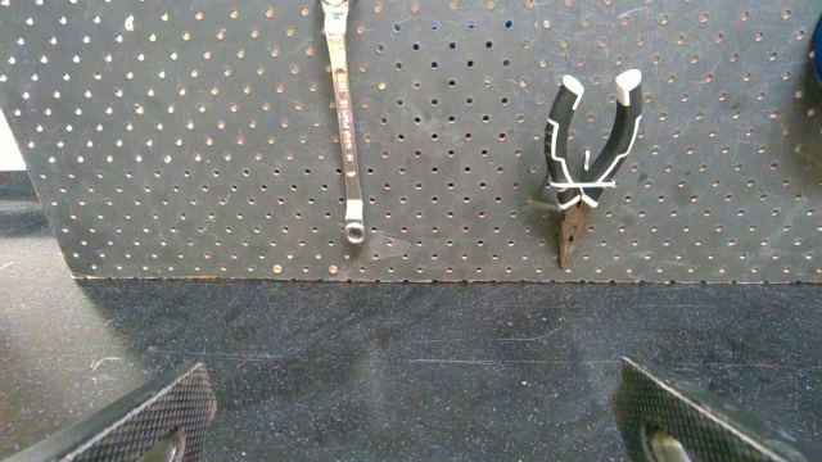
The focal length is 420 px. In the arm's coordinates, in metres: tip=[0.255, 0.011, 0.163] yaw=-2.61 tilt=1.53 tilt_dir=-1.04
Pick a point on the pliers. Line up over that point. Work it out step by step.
Pliers: pixel (585, 161)
Going straight down, the gripper lands: below the picture
Gap right in the picture: about 0.126 m
Gap up in the picture: about 0.248 m
Picture right, in the arm's axes = (cos(yaw), sin(yaw)) = (cos(-2.61), sin(-2.61)) = (-0.862, -0.507)
Picture up, in the arm's axes = (-sin(yaw), cos(yaw)) = (0.507, -0.862)
Move = gap right * picture right + gap up * picture up = 0.126 * (-0.862, -0.507) + 0.248 * (0.507, -0.862) = (0.017, -0.278) m
Goal = tip + move = (0.255, 0.011) + (0.017, -0.278) = (0.272, -0.267) m
Distance to move = sqrt(0.017^2 + (-0.278)^2) = 0.279 m
Lined up before moving (within 0.02 m)? 0.279 >= 0.02, so no
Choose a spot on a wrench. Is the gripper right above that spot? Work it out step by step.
Wrench: pixel (344, 123)
Going straight down, the gripper lands: below the picture
Gap right in the picture: about -0.058 m
Gap up in the picture: about 0.248 m
Picture right, in the arm's axes = (cos(yaw), sin(yaw)) = (cos(-2.61), sin(-2.61)) = (-0.862, -0.507)
Picture up, in the arm's axes = (-sin(yaw), cos(yaw)) = (0.507, -0.862)
Move = gap right * picture right + gap up * picture up = -0.058 * (-0.862, -0.507) + 0.248 * (0.507, -0.862) = (0.176, -0.184) m
Goal = tip + move = (0.255, 0.011) + (0.176, -0.184) = (0.431, -0.173) m
Distance to move = sqrt(0.176^2 + (-0.184)^2) = 0.255 m
Lined up (within 0.02 m)? 0.255 >= 0.02, so no
